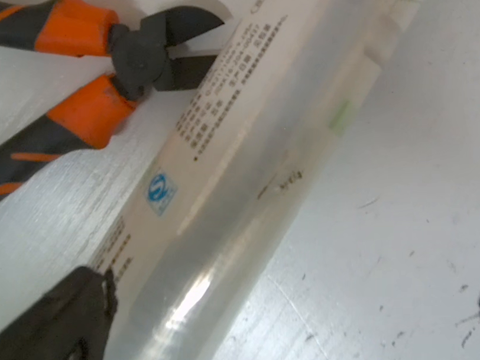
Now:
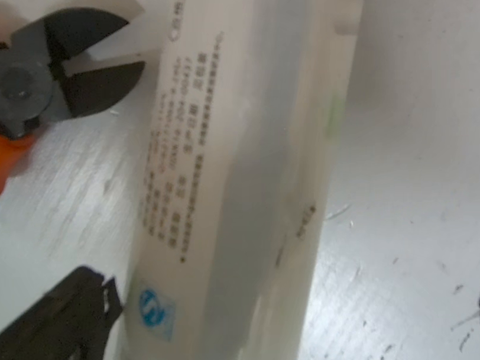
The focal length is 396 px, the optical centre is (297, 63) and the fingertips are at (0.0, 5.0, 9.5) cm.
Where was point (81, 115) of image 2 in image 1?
[174, 89]
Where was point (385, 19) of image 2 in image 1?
[416, 47]
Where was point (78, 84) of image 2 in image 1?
[180, 65]
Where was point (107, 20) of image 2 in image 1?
[209, 20]
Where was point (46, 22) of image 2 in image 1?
[166, 14]
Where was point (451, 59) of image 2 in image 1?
[467, 86]
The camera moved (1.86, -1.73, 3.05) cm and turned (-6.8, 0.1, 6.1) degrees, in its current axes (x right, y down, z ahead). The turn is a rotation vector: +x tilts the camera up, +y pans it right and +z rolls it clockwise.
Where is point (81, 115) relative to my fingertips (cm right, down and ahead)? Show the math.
Same point in image 1: (174, 89)
Lens distortion: small
Without the rotation = (174, 89) rotated by (6.8, -0.1, -6.1) degrees = (175, 55)
Parallax in x = 175 - 81 = 94 px
Pixels from centre = 175 - 297 = -122 px
Depth = (focal length * move right - pixels from centre * move ahead) / parallax = (396 * 1.86 - (-122) * 3.05) / 94 = (736.56 - (-372.1)) / 94 = 1108.66 / 94 = 11.8 cm
Right of the camera ≈ -6.4 cm
Down from the camera ≈ 1.4 cm
Offset = (right, down, depth) - fingertips = (-6.4, 1.4, 11.8) - (0.0, 5.0, 9.5) = (-6.4, -3.6, 2.3) cm
Between the fingers? no
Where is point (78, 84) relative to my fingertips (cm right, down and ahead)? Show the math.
Same point in image 1: (180, 65)
Lens distortion: small
Without the rotation = (180, 65) rotated by (6.8, -0.1, -6.1) degrees = (177, 30)
Parallax in x = 177 - 78 = 99 px
Pixels from centre = 177 - 297 = -120 px
Depth = (focal length * move right - pixels from centre * move ahead) / parallax = (396 * 1.86 - (-120) * 3.05) / 99 = (736.56 - (-366)) / 99 = 1102.56 / 99 = 11.1 cm
Right of the camera = (x - centre x) * depth / focal length = (78 - 297) * 11.1 / 396 = -6.1 cm
Down from the camera = (y - centre y) * depth / focal length = (84 - 63) * 11.1 / 396 = 0.6 cm
Offset = (right, down, depth) - fingertips = (-6.1, 0.6, 11.1) - (0.0, 5.0, 9.5) = (-6.1, -4.4, 1.6) cm
Between the fingers? no
